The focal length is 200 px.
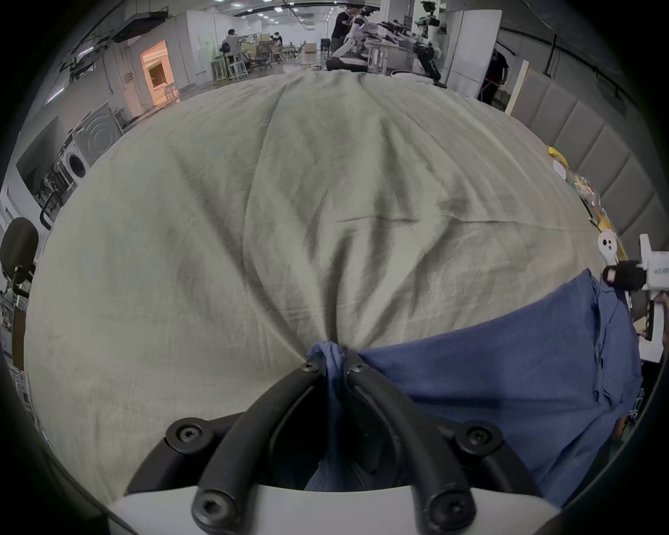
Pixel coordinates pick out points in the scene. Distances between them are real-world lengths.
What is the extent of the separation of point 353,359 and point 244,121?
33.4 centimetres

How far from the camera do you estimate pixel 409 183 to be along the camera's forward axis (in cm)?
16.6

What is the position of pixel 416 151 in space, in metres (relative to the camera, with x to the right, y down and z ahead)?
(0.095, -0.136, 0.192)

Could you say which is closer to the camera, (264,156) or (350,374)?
(350,374)

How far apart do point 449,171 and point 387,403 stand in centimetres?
22.5

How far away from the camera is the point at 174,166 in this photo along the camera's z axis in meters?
0.178

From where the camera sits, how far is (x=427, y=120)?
0.251 m

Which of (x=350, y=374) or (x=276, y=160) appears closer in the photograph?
(x=350, y=374)

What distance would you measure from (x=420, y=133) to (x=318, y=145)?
0.505ft

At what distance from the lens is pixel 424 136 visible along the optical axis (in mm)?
219

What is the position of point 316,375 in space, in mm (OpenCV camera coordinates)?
(-9, 50, 84)

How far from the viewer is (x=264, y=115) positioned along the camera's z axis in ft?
0.767

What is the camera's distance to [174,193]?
0.152 metres

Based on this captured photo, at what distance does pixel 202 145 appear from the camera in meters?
0.197

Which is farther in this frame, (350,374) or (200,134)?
(200,134)

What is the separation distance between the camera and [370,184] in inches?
6.27

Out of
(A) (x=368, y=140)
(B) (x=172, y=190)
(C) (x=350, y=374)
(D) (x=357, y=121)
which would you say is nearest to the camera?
(C) (x=350, y=374)

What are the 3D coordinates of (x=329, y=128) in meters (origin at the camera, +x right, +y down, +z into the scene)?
(-0.007, -0.175, 0.208)

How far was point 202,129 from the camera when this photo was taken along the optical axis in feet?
0.751

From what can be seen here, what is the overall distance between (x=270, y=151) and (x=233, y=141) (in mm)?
71

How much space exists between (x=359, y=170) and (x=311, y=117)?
14.8 centimetres

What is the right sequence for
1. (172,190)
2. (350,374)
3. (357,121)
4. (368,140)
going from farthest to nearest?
(357,121) → (368,140) → (172,190) → (350,374)

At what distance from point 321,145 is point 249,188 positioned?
0.091 m
